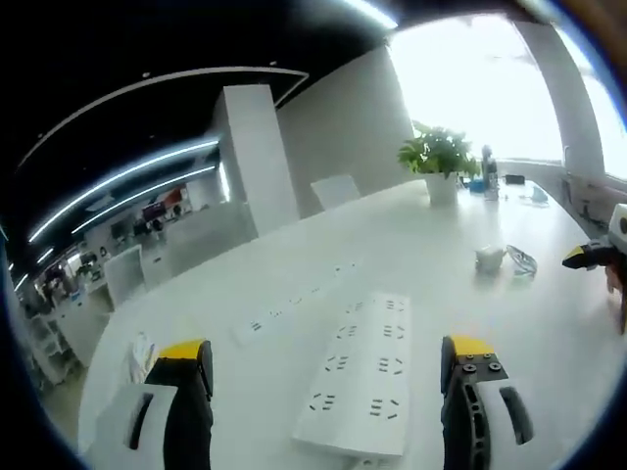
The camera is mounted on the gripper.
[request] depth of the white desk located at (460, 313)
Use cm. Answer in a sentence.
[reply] Its depth is about 21.9 cm.
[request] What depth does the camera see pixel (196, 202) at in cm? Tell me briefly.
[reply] Around 429.7 cm.
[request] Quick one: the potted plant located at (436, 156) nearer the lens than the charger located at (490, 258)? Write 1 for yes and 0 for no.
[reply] 0
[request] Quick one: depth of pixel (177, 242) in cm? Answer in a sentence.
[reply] Its depth is about 84.0 cm.
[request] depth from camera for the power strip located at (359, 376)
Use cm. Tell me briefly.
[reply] Around 15.8 cm.
